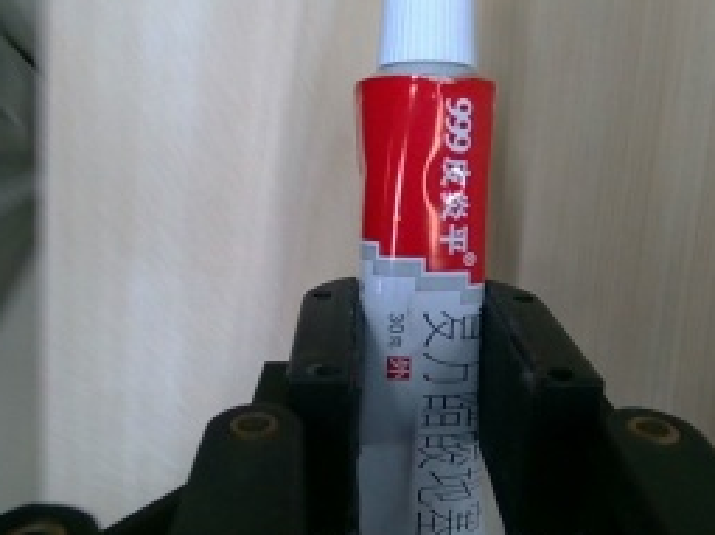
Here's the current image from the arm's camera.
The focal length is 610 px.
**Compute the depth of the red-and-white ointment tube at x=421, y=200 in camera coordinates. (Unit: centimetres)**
approximately 9.0 centimetres

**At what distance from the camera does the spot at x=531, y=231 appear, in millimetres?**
approximately 139 millimetres

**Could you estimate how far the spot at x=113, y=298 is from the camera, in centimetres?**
approximately 14.0 centimetres

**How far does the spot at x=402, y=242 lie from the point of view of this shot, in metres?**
approximately 0.091 metres

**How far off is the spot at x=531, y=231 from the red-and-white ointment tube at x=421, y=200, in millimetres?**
approximately 57 millimetres

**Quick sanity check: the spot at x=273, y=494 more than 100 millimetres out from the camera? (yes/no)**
no

